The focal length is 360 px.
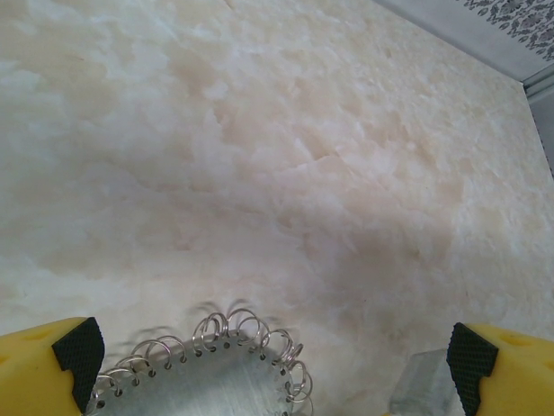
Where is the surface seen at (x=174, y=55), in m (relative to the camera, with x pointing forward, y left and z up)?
(0.282, 0.083, 0.123)

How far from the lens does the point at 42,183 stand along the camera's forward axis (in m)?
0.207

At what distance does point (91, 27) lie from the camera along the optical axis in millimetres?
253

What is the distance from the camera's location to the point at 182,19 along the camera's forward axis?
29.8 cm

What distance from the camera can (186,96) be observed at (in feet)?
0.907

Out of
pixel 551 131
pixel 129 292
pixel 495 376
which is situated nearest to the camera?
pixel 495 376

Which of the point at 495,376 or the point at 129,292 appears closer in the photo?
the point at 495,376

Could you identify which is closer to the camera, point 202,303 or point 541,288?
point 202,303

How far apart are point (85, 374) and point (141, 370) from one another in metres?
0.130

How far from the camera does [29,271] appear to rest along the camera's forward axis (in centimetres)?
19.0

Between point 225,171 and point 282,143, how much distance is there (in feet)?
0.215

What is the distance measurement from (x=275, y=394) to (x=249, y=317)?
54mm

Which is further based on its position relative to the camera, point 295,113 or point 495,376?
point 295,113

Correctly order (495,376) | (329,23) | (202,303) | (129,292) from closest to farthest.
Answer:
(495,376) < (129,292) < (202,303) < (329,23)

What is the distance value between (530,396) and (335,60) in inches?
14.80

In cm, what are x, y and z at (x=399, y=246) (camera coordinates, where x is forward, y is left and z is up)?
(34.9, -12.1, -3.8)

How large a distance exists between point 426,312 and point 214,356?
216 millimetres

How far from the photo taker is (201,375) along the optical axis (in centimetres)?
21.8

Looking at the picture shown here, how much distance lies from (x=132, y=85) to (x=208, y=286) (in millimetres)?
155

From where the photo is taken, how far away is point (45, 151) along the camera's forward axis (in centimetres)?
21.3

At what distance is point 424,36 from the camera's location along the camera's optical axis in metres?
0.515

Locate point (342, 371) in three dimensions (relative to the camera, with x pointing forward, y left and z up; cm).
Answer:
(27.1, -5.0, -12.6)

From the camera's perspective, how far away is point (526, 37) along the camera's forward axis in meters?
0.609
